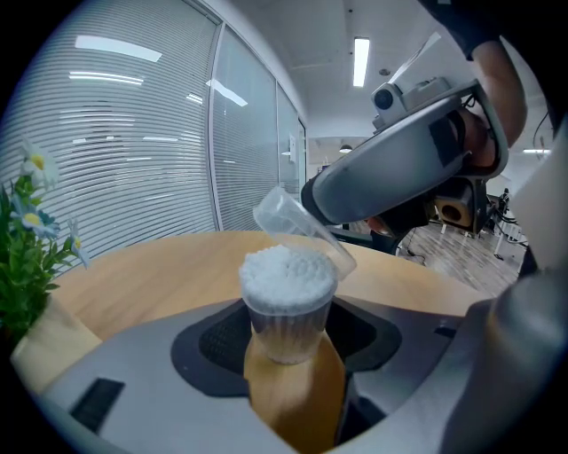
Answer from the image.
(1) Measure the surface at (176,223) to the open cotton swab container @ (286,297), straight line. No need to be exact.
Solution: around 80 cm
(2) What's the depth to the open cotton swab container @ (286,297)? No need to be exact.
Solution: around 6 cm
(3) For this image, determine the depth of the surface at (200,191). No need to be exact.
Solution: around 72 cm
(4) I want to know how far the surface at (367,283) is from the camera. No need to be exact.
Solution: around 16 cm
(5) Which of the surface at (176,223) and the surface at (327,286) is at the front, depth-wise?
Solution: the surface at (327,286)
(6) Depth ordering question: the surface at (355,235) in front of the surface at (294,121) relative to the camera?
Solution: yep
